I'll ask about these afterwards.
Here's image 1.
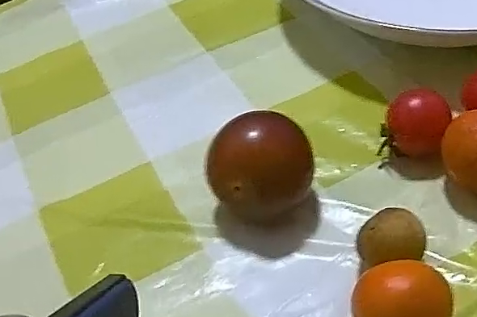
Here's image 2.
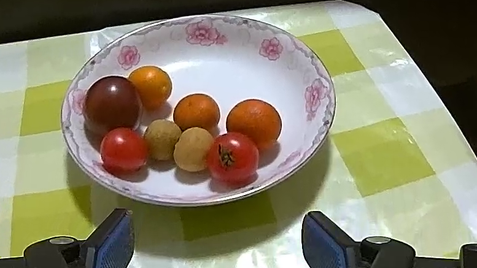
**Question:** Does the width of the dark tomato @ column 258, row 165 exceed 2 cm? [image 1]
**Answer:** yep

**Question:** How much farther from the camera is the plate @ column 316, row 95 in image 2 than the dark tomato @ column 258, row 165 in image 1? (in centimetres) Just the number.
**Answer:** 8.7

